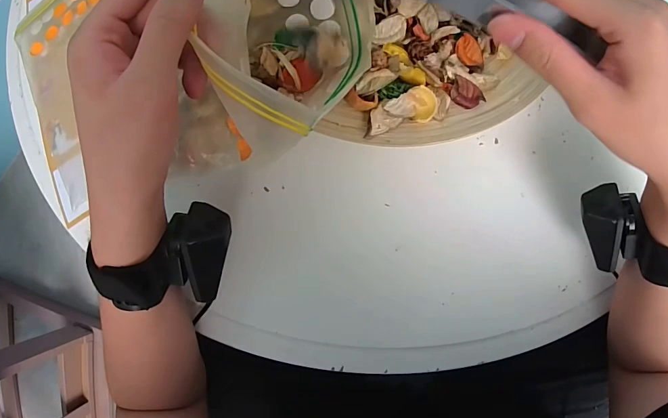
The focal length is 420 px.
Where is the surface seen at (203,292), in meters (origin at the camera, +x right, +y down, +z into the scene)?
(-0.089, 0.055, 0.266)

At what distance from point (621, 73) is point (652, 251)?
12.7 cm

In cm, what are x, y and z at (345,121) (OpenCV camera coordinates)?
(0.7, -5.7, 27.0)

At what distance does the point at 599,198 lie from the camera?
8.97 inches

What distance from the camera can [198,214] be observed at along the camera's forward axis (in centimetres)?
24.1

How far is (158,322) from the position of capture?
0.269 m

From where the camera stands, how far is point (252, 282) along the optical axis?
1.014 feet

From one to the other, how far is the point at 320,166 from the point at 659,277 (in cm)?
25.4

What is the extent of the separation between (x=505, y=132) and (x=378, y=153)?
104 mm

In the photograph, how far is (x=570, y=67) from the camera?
0.157m

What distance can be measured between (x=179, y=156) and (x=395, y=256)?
0.564ft

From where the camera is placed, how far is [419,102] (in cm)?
26.3

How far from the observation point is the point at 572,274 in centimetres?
30.5

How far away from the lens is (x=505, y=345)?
0.310 meters

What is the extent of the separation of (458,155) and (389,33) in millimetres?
108

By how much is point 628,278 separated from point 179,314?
33.5cm

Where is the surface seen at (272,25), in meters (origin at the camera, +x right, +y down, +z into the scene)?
(-0.045, -0.125, 0.265)

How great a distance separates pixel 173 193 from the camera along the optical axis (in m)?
0.305
